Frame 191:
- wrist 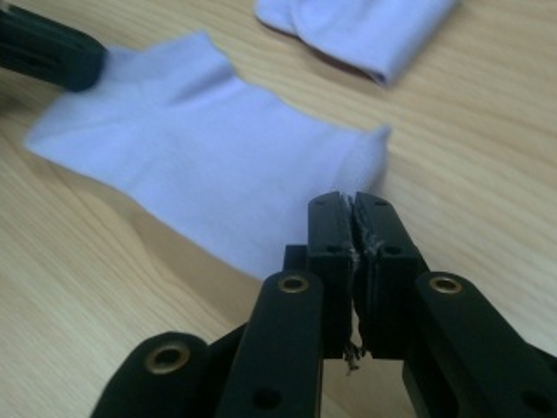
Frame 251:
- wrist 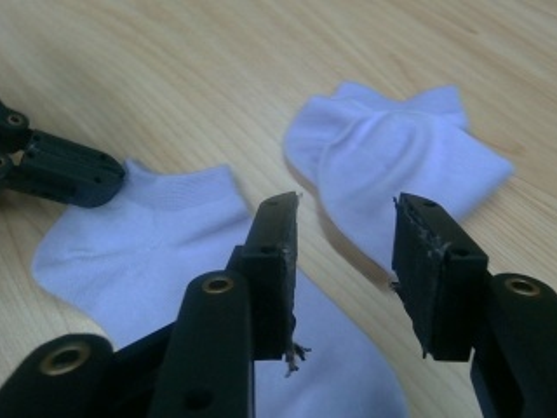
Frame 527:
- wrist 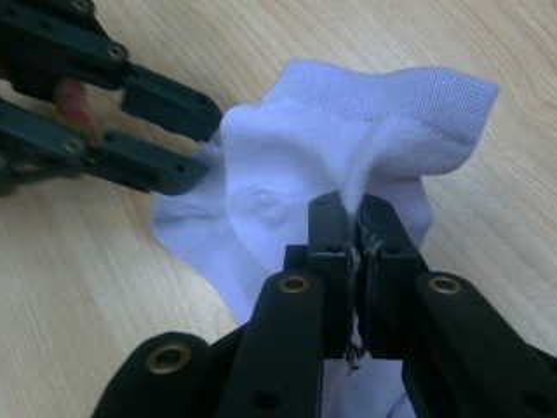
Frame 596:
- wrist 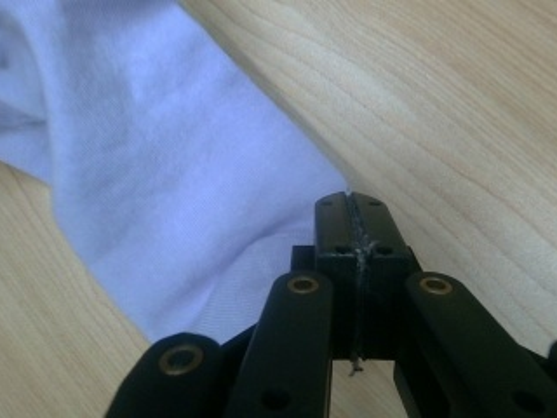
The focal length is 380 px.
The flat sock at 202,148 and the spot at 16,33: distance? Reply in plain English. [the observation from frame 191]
Just about 91mm.
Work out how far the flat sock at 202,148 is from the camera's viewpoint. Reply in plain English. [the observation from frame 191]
170mm.
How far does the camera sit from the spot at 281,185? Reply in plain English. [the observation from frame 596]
Its depth is about 141mm.
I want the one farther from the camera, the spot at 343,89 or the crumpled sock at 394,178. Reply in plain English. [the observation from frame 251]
The spot at 343,89 is more distant.
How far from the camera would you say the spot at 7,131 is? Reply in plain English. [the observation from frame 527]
125mm from the camera.
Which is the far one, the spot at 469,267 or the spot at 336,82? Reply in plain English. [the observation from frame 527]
The spot at 469,267.
